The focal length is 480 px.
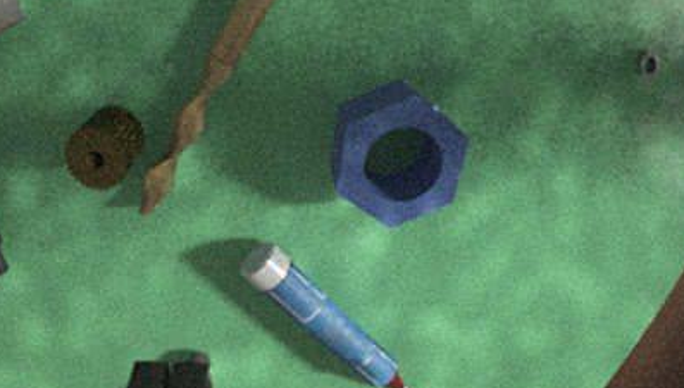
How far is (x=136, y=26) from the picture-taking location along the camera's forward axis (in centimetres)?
13.5

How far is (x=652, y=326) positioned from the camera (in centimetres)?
140.6

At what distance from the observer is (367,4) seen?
0.466 feet

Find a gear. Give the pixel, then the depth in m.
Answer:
(107,138), 0.128 m

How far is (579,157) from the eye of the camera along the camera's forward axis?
17.7 centimetres

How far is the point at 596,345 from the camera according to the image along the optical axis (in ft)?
0.765

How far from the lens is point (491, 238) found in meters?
0.189

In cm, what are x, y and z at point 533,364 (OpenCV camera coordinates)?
(10.2, 8.8, 23.1)

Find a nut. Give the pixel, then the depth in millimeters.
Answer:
(405, 185), 161 millimeters

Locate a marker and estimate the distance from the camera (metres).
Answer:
(321, 316), 0.176 metres

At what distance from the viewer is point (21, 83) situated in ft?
0.445

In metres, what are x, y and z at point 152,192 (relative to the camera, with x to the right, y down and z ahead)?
(-0.063, -0.001, 0.154)

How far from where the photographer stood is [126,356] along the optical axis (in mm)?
195
